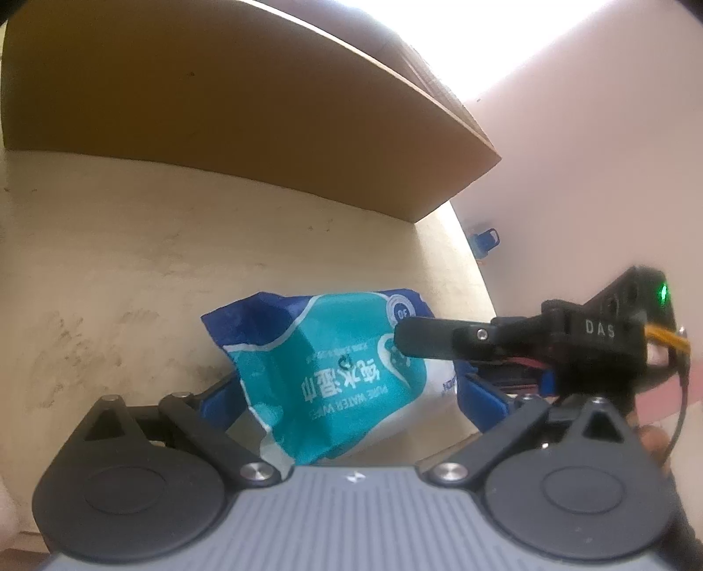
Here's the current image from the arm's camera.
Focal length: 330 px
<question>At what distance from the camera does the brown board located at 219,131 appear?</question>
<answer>About 17.0 cm</answer>
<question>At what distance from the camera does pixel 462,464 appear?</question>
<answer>About 6.4 cm</answer>
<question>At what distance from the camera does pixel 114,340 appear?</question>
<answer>About 12.2 cm</answer>
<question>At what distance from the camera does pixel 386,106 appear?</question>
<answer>About 18.7 cm</answer>
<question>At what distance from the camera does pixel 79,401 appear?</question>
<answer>About 9.9 cm</answer>
